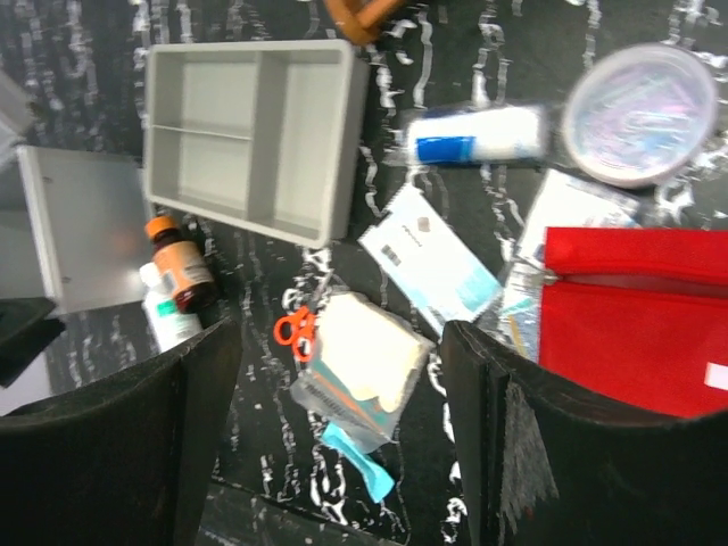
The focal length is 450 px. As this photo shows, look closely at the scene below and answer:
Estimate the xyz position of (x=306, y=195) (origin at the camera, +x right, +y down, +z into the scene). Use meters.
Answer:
(-0.048, -0.068, 0.369)

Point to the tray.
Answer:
(245,137)

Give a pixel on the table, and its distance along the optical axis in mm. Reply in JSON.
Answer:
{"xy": [466, 46], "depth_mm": 283}

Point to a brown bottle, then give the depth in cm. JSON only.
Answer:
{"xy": [182, 267], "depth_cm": 42.2}

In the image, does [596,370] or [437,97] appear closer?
[596,370]

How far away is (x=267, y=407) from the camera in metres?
0.433

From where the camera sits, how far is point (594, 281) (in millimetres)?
236

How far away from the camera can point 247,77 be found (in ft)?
1.277

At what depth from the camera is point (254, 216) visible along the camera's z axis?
373mm

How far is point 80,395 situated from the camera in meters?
0.084

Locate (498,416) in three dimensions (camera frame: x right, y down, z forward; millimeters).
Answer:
(27, 28, 88)

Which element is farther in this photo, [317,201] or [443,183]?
[317,201]

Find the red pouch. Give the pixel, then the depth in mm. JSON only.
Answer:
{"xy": [637, 330], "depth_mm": 226}

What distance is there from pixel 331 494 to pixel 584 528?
1.247 ft

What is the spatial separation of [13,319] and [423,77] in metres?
0.385

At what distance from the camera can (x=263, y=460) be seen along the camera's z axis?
1.471 feet

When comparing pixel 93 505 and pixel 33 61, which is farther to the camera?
pixel 33 61

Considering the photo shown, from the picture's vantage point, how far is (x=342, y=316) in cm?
34.9

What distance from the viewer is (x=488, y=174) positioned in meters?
0.286

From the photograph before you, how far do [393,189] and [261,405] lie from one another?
252 mm

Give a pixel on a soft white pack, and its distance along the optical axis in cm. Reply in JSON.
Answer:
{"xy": [358, 364], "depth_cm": 35.1}

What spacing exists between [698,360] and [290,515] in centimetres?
37.9
